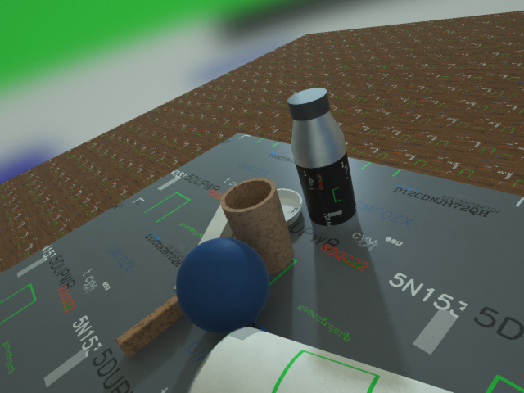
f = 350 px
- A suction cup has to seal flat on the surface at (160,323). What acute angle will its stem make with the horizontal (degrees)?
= 0
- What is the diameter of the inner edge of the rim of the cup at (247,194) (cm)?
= 3.9
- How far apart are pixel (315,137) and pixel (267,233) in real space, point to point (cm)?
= 8.2
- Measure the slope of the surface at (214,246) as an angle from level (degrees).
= 10
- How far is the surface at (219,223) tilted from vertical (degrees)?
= 89
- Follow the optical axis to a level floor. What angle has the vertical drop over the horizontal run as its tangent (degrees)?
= 31
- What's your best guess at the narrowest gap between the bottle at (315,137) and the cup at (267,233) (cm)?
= 2.3
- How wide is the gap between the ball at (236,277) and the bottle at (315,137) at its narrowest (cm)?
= 6.7
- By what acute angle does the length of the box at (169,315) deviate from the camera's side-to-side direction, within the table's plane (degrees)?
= 39
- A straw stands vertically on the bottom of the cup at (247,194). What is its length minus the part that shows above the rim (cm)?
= 6.3
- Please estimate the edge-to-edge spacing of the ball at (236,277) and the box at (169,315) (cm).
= 1.2
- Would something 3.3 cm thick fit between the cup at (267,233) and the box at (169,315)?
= Yes
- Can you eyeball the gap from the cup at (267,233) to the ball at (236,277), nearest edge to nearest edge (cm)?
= 0.6
